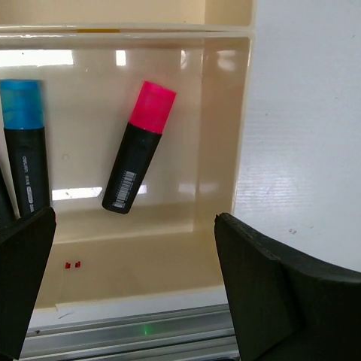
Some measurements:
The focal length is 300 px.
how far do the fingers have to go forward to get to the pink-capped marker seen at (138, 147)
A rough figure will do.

About 8 centimetres, forward only.

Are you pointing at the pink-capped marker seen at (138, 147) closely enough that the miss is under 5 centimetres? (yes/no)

yes

